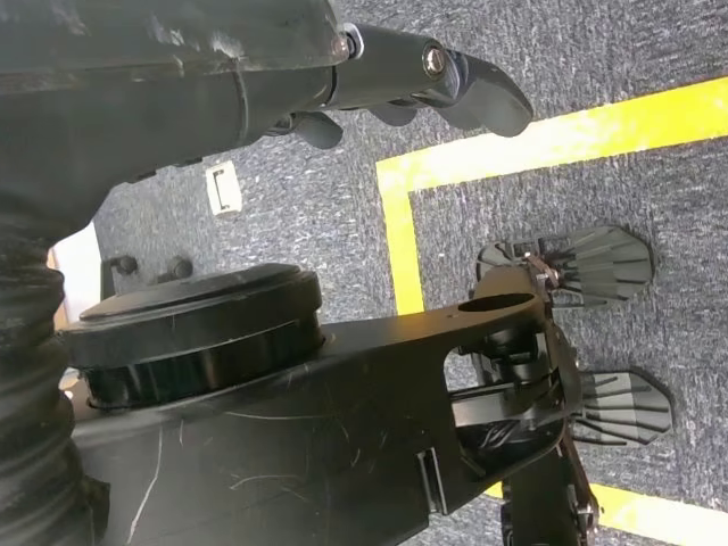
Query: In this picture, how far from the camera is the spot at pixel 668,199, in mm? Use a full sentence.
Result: From the viewpoint of this photo, the spot at pixel 668,199 is 543 mm away.
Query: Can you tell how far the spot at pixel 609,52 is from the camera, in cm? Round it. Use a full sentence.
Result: The distance from the camera to the spot at pixel 609,52 is 56 cm.
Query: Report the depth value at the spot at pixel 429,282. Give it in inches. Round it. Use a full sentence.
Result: Looking through the camera, the spot at pixel 429,282 is about 32 in away.
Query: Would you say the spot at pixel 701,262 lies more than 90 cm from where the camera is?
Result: nope
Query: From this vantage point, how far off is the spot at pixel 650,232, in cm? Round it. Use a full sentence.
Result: The distance between the lens and the spot at pixel 650,232 is 56 cm.
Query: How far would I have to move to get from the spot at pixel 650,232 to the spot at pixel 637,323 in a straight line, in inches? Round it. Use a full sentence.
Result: The vector from the spot at pixel 650,232 to the spot at pixel 637,323 has a length of 5 in.
